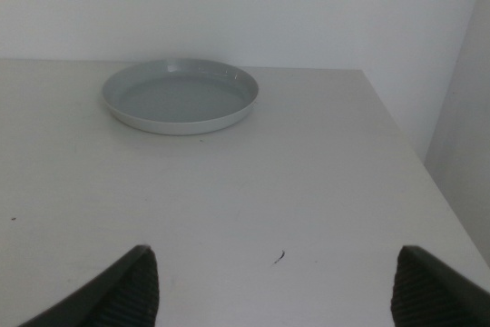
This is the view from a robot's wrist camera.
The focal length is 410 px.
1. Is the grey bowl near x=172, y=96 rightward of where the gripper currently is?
no
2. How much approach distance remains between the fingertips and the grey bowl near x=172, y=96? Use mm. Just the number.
418
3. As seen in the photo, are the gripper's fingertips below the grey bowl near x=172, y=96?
yes
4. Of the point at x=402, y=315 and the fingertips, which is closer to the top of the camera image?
the fingertips
